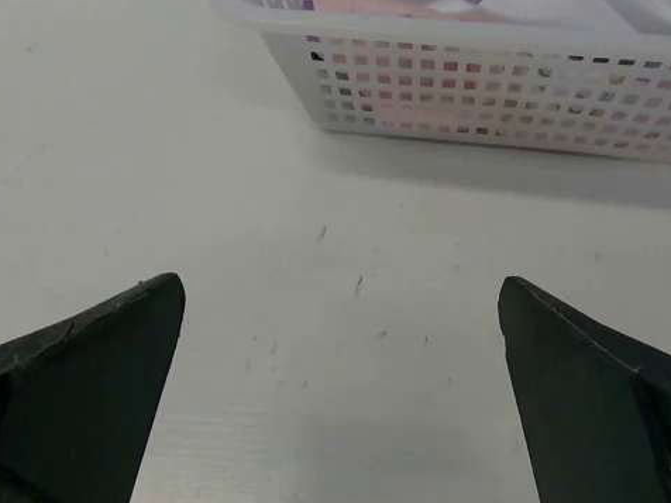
**Which is further off, the spot at pixel (188,359) or the spot at pixel (168,96)?**
The spot at pixel (168,96).

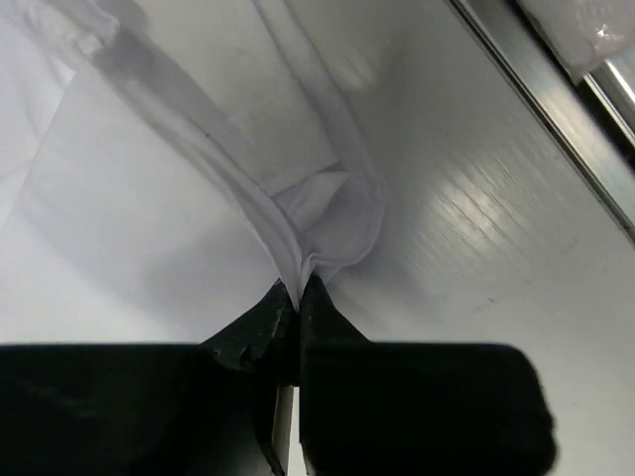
**Which is further off, the spot at pixel (442,49) or the spot at pixel (430,307)?**
The spot at pixel (430,307).

